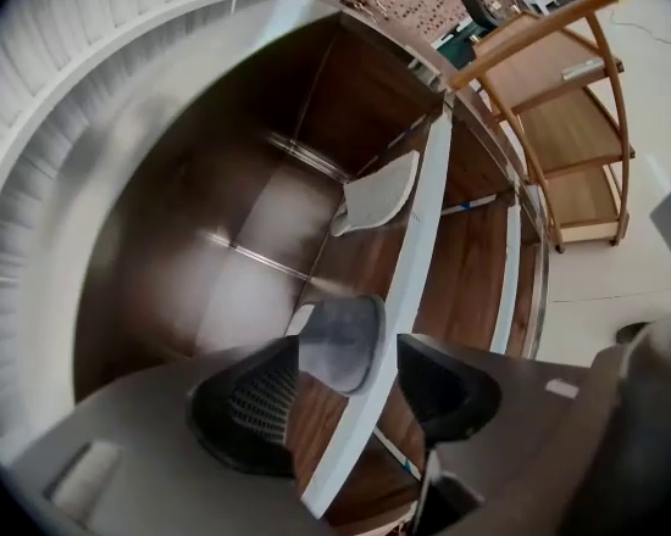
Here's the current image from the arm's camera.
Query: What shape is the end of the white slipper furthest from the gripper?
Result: Rounded
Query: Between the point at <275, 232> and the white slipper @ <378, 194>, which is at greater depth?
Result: the point at <275, 232>
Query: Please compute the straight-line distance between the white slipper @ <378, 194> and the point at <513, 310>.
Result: 0.361 metres
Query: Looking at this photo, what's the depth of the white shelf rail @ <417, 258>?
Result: 0.177 metres
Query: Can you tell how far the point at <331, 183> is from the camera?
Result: 0.564 metres
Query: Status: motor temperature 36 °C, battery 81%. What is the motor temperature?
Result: The motor temperature is 36 °C.
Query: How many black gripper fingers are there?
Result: Two
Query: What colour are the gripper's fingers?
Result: The gripper's fingers are black.
